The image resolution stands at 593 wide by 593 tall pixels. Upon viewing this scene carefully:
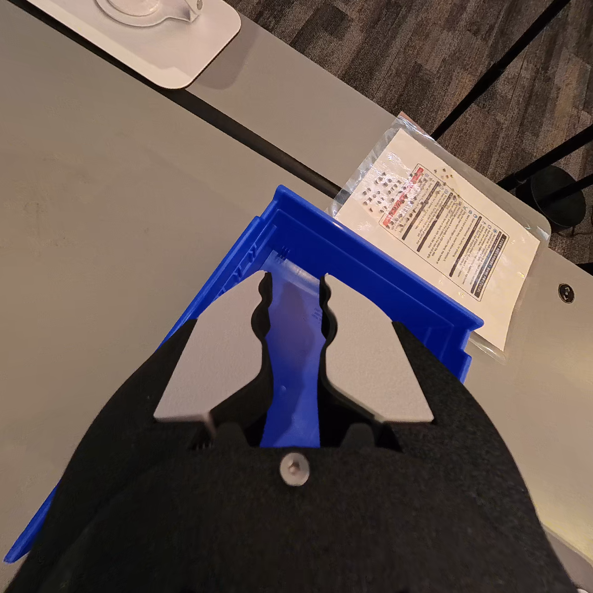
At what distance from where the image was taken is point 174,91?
0.306 m

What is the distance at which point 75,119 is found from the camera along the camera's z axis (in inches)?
10.85

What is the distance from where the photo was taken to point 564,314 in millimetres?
412

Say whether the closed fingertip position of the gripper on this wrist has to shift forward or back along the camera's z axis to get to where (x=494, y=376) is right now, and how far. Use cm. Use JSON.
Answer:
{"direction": "forward", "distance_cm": 19.2}

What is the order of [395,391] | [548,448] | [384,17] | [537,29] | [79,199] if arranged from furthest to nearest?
[384,17], [537,29], [548,448], [79,199], [395,391]

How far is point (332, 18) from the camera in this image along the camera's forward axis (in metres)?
1.364

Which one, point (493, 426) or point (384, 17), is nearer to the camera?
point (493, 426)

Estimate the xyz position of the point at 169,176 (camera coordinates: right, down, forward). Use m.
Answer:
(-0.147, -0.139, 0.287)

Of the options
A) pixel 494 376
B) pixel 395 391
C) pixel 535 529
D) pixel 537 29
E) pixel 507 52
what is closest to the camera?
pixel 535 529

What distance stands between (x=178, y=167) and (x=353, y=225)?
0.732 feet

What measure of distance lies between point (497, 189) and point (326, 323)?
1.486 ft

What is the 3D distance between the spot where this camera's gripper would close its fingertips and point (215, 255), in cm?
17.0

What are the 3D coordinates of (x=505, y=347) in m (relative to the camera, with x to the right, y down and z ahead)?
(0.289, 0.071, 0.345)

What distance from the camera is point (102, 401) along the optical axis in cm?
23.6

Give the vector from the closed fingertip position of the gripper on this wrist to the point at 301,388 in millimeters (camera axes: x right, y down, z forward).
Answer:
(6, 111, 130)

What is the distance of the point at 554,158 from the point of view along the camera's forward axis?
19.87 inches

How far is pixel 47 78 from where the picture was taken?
0.277 metres

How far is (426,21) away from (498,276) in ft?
6.832

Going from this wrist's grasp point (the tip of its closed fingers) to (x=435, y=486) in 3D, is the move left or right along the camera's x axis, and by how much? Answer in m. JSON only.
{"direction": "right", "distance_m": 0.026}

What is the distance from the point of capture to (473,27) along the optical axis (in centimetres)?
159.7

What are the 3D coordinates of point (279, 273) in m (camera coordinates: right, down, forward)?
(-0.020, -0.027, 0.290)

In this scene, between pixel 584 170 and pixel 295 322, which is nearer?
pixel 295 322

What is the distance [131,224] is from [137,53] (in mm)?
217

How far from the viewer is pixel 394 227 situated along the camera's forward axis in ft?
1.105

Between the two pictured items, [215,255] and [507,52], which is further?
[507,52]

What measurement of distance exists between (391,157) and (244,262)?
0.936 feet

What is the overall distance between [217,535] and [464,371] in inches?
8.95
